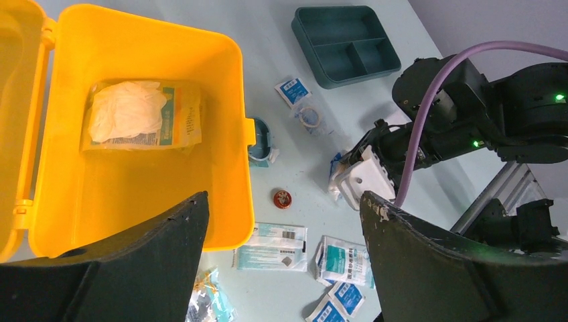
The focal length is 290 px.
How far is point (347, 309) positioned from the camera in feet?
1.314

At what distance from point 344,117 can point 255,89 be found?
17.0cm

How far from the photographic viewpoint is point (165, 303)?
9.7 cm

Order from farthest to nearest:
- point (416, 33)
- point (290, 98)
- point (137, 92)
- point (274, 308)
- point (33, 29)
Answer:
point (416, 33) → point (290, 98) → point (274, 308) → point (137, 92) → point (33, 29)

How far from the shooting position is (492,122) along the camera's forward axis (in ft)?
0.863

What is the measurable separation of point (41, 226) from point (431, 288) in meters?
0.249

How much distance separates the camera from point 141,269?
0.081 metres

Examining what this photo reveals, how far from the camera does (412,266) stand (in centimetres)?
8.7

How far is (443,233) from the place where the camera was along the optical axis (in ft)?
0.295

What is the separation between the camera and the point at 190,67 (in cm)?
33.8

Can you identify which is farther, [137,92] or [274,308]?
[274,308]

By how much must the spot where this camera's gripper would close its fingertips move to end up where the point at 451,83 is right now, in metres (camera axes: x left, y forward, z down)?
(-0.148, 0.103, -0.088)

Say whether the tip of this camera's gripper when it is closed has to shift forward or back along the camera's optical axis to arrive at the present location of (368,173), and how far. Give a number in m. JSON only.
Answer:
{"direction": "forward", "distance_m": 0.154}

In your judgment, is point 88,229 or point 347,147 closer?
point 88,229

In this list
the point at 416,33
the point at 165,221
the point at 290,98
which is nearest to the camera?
the point at 165,221

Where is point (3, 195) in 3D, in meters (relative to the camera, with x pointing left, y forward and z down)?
(0.189, 0.192, 0.023)

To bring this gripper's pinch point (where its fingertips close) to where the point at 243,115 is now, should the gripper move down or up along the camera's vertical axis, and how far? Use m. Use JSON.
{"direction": "up", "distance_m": 0.064}

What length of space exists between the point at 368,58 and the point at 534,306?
23.83 inches

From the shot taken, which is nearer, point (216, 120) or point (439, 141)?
point (439, 141)

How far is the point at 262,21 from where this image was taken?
49.8 cm

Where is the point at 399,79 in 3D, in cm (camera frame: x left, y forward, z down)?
(-11.6, 29.3, -8.4)

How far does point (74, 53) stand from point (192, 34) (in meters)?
0.111

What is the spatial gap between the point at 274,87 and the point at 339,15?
24.2 cm

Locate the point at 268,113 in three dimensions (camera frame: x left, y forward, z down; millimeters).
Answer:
(28, 446, -74)

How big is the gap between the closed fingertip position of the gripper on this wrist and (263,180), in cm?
26.2

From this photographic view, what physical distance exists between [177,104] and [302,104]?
208mm

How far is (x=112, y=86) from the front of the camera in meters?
0.331
